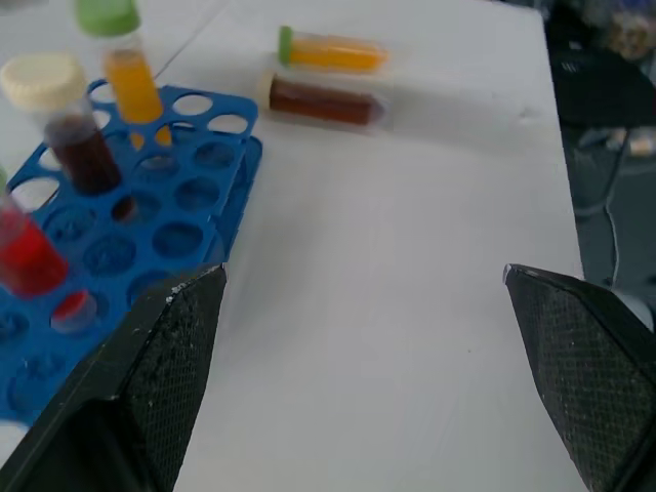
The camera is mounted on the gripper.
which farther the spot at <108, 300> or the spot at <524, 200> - The spot at <524, 200>.
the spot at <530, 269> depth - 9 cm.
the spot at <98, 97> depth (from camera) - 37 cm.
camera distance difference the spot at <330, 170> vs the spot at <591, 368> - 27 cm.
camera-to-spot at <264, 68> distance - 42 cm.
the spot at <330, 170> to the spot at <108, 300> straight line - 19 cm.
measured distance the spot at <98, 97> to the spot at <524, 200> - 39 cm.
